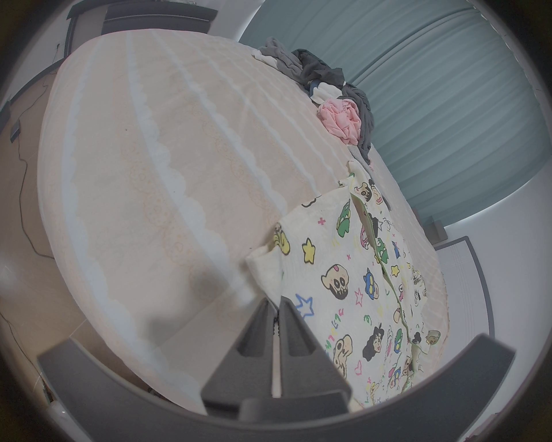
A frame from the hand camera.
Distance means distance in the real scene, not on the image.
Distance (the spot at (206, 203), the spot at (158, 288)) - 66 millimetres
d_depth(the spot at (394, 217), the spot at (149, 288)) - 380 millimetres
the spot at (203, 282) distance from the spot at (374, 181) - 484 millimetres
farther from viewpoint the spot at (158, 288) vs the spot at (311, 238) - The spot at (311, 238)
the spot at (374, 181) depth value - 390 millimetres
estimated depth of the spot at (203, 282) - 85 millimetres
